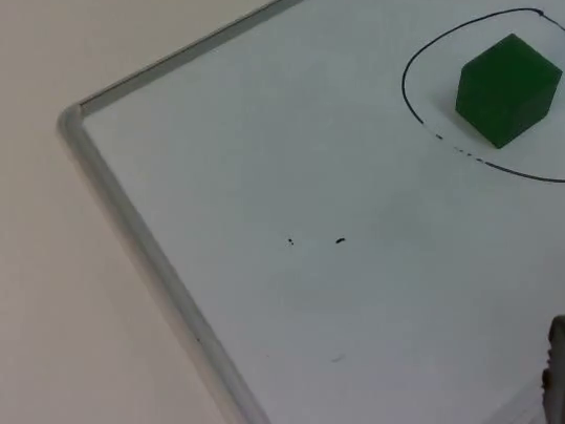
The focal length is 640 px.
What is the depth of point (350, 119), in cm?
50.2
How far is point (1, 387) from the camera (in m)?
0.407
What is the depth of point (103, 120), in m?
0.518
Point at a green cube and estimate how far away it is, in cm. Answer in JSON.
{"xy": [508, 83], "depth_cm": 44.3}
